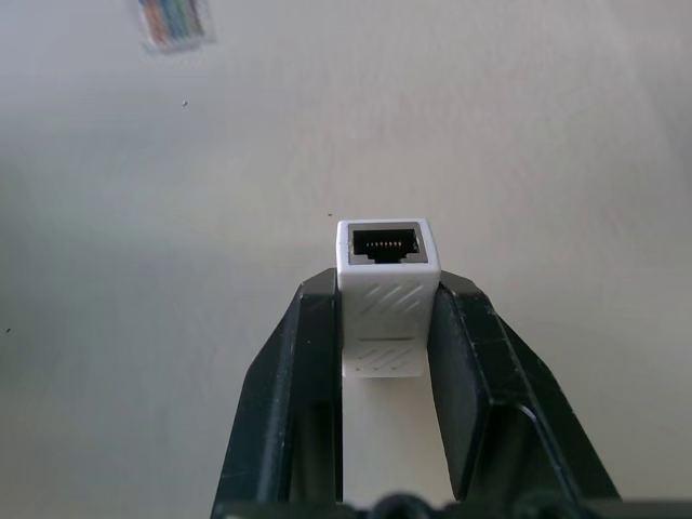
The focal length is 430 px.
### Ranking point <156, 408> and point <401, 151> by distance from the camera, which comes out farther?
point <401, 151>

### Guess how far point <436, 92> is from the lens. Report lengths in millimetres. No need to be exact. Number only.
164

### what is distance of point <434, 195> to the camera
Report lengths in millimetres. No need to be exact. Number only.
140

### Guess how far point <590, 277> is from the lens. Report lengths in millimetres. No need to be exact. Number only.
122

### Which is farther out, point <413, 295> or point <375, 54>?
point <375, 54>

### So how far is point <413, 295> from point <156, 408> in millimetres? No need to be exact. Number only.
70

### How far is point <375, 54> located from point <434, 195> in millimetres? No need to be exact. Number only.
72

